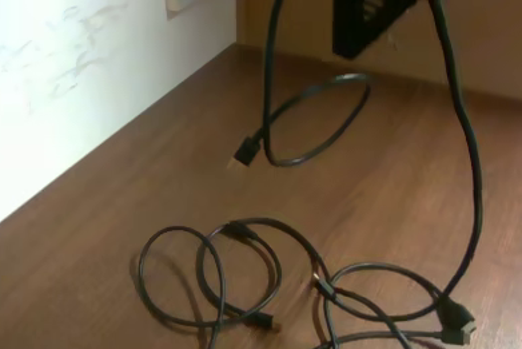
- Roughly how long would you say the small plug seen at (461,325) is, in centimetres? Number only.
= 4.6
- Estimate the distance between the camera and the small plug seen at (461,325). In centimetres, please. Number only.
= 44.7
